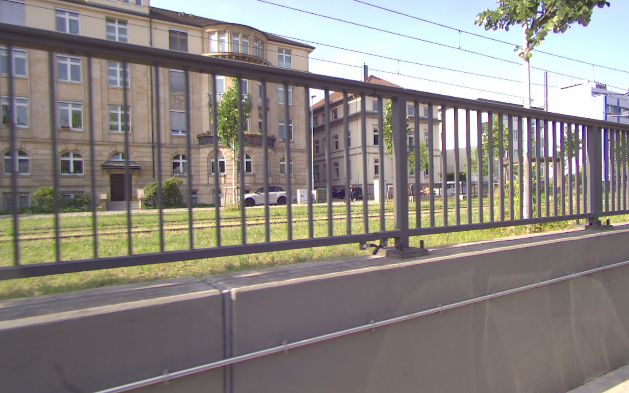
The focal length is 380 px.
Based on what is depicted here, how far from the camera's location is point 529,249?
8.79 ft

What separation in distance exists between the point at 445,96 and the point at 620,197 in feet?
9.47

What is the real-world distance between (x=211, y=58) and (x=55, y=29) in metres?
0.60

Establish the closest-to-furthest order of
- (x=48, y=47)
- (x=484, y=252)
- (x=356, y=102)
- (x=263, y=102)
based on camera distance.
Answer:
(x=48, y=47), (x=263, y=102), (x=356, y=102), (x=484, y=252)

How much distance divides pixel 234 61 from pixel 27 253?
4515 millimetres

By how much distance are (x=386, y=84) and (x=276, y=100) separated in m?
0.71

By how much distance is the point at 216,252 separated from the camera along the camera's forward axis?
14.5 ft

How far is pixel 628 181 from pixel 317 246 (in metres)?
3.51

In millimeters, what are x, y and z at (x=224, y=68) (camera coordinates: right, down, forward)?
(-425, -583, 1778)

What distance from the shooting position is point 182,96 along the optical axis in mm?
1745

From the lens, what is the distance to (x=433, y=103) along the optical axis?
2545 mm

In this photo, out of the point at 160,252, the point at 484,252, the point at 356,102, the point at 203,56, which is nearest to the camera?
the point at 203,56

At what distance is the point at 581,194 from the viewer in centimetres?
355

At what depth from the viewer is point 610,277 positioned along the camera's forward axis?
3.38 meters

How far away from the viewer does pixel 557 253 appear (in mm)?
2897

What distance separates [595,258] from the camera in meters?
3.19

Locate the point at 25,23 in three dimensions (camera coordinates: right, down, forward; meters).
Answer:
(-1.02, -0.58, 1.33)

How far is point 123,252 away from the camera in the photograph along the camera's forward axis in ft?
14.5

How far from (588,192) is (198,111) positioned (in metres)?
35.7

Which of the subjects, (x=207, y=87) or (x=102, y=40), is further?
(x=207, y=87)

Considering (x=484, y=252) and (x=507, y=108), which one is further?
(x=507, y=108)

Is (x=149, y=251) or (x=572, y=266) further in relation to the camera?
(x=149, y=251)

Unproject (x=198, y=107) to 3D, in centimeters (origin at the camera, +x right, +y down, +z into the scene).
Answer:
(-1102, -810, 3567)
